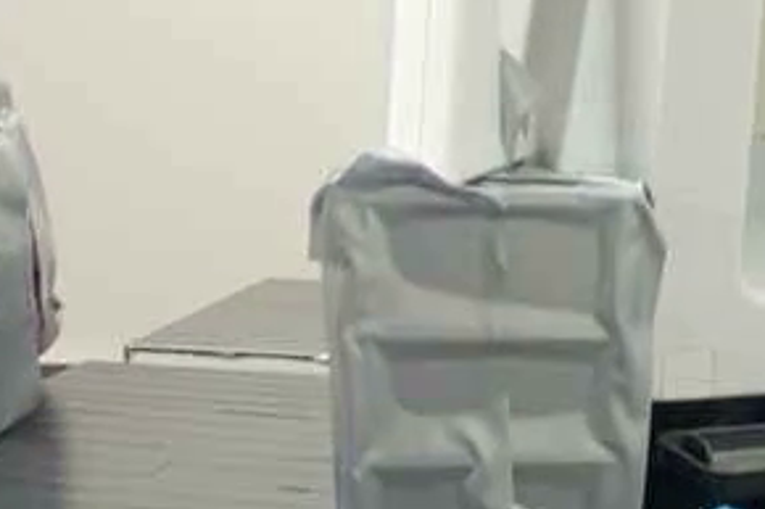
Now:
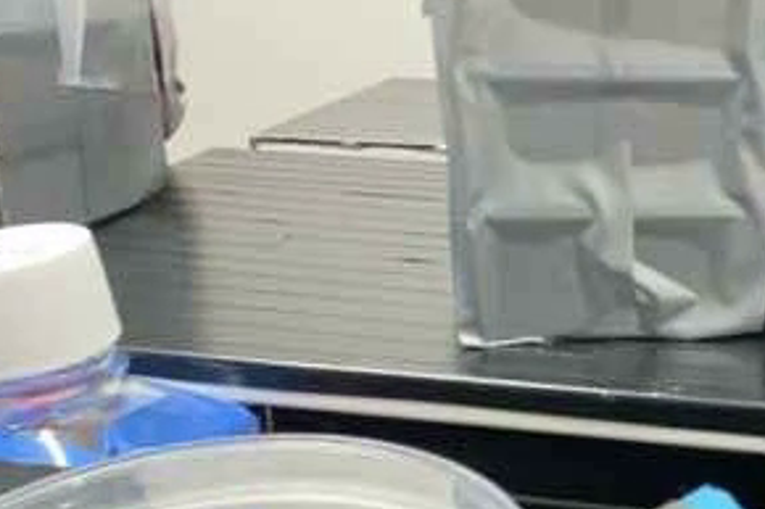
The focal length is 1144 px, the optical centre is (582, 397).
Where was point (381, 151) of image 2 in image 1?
[258, 363]
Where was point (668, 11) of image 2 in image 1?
[542, 282]
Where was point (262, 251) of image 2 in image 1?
[138, 481]
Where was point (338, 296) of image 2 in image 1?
out of view
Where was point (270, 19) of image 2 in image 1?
[145, 216]
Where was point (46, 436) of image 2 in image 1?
out of view
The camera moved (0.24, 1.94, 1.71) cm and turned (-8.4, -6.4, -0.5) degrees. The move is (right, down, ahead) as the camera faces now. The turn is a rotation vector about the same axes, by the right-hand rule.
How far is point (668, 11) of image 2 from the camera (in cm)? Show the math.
In image 1: (542, 282)
Lens distortion: small
Corrected for the turn = (542, 282) rotated by (8.4, 6.4, 0.5) degrees = (673, 108)
Shift in y = 108 - 11 = 97 px
Pixels from centre = 108 - 397 = -289 px
Depth = (focal length × move down - pixels from centre × move ahead) / shift = (1144 × 1.94 - (-289) × 1.71) / 97 = (2219.36 - (-494.19)) / 97 = 2713.55 / 97 = 28.0 cm
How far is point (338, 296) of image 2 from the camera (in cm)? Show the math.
In image 1: out of view, so can't triangulate
Depth ≈ 36.5 cm
